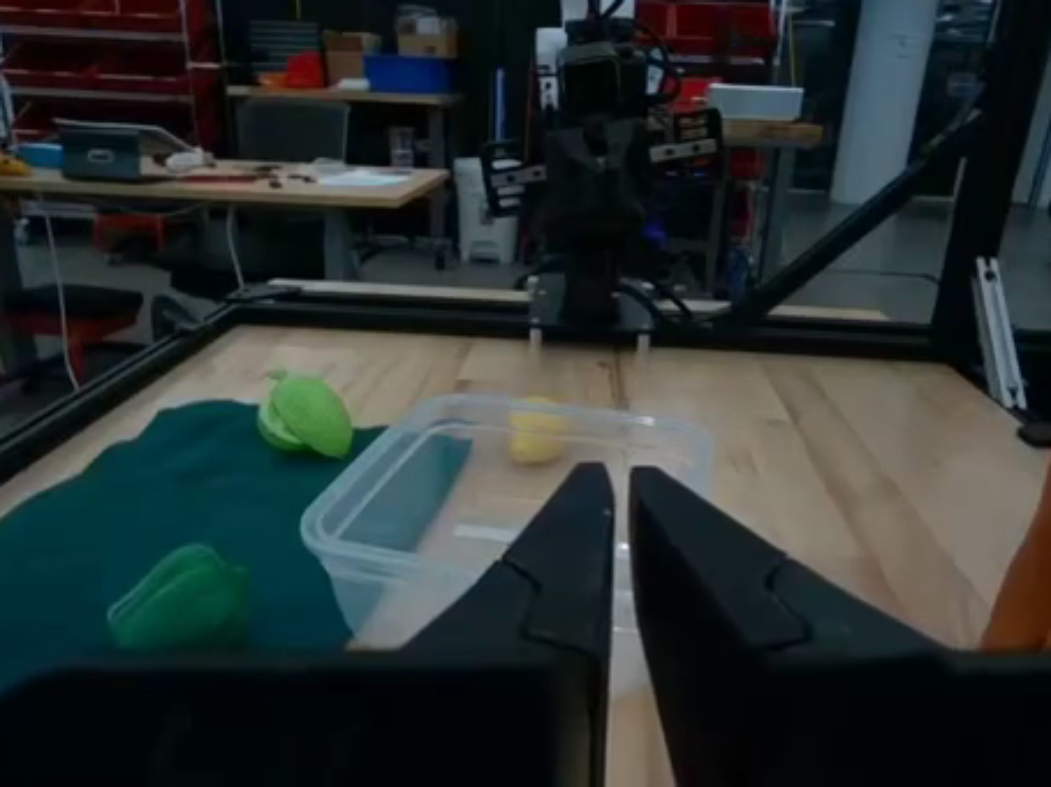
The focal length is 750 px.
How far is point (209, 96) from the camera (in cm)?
442.6
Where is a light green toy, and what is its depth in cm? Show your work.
Location: (302, 413)
Endpoints: (259, 406), (350, 424)
Apparent size = sqrt((350 - 259)**2 + (424 - 406)**2) = 93 px
Physical size ~ 6.1 cm
Depth = focal length * physical size / apparent size = 750 * 6.1 / 93 = 49.2 cm
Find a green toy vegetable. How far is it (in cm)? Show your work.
Location: (184, 612)
Endpoints: (118, 600), (245, 595)
Apparent size = sqrt((245 - 118)**2 + (600 - 595)**2) = 127 px
Physical size ~ 5.3 cm
Depth = focal length * physical size / apparent size = 750 * 5.3 / 127 = 31.3 cm
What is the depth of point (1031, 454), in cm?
56.3
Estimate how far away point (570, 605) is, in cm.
6.5
